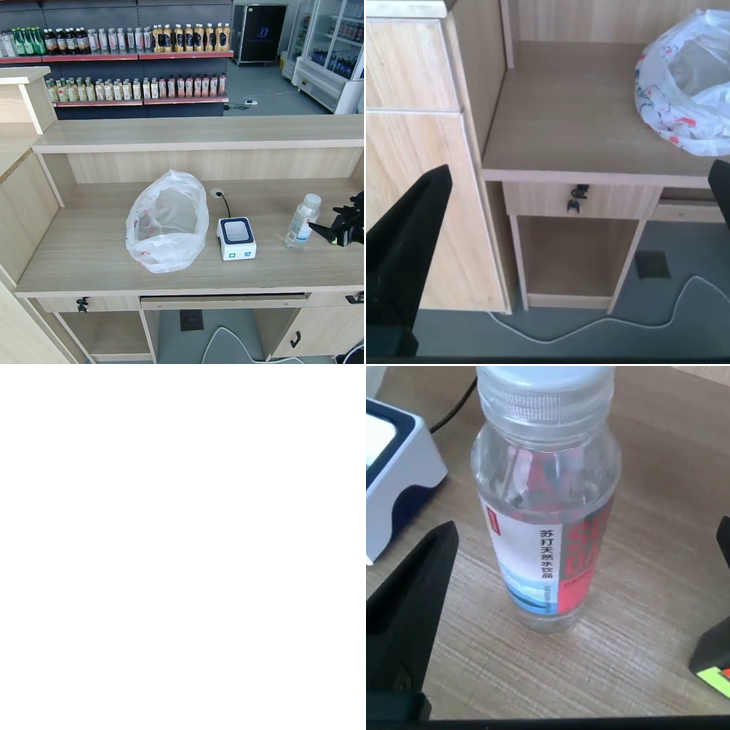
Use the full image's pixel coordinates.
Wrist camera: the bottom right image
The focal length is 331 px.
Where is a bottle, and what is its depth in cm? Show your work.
Position in the image: (546, 497)
Endpoints: (479, 497), (613, 497)
Apparent size = 613 - 479 = 134 px
Real size ~ 5.2 cm
Distance = focal length * real size / apparent size = 331 * 5.2 / 134 = 12.8 cm
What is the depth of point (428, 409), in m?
0.366
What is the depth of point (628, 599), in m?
0.267
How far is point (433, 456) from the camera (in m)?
0.292
